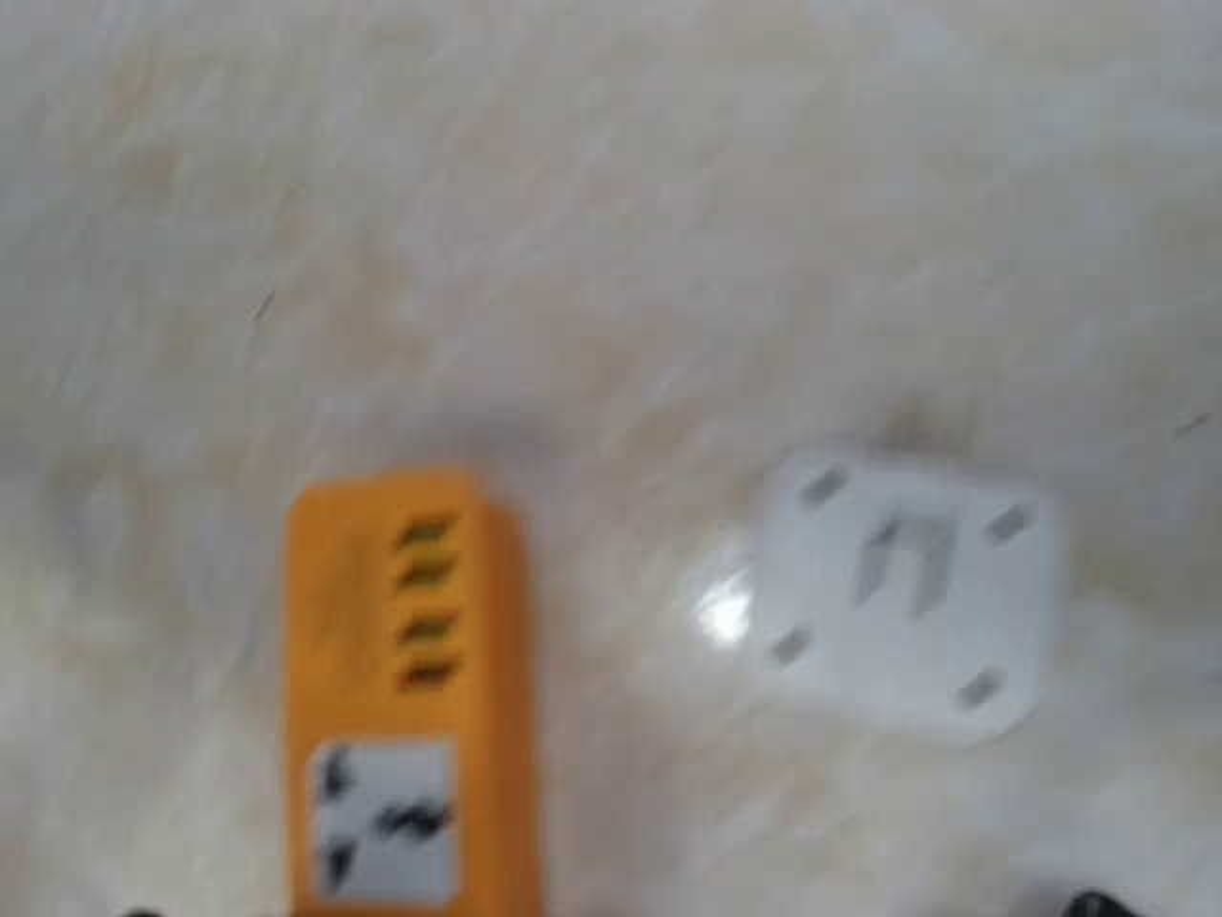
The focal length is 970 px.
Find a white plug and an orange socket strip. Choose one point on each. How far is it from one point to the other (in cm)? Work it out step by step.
White plug: pixel (909, 574), depth ≈ 19.9 cm
Orange socket strip: pixel (413, 820), depth ≈ 19.4 cm
Difference in the image plane ≈ 11.6 cm
Depth difference = 19.9 - 19.4 = 0.5 cm
Distance = √(difference in the image plane² + depth difference²) = √(11.6² + 0.5²) = 11.6 cm
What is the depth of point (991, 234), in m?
0.23
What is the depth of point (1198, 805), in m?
0.18
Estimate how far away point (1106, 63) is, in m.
0.24
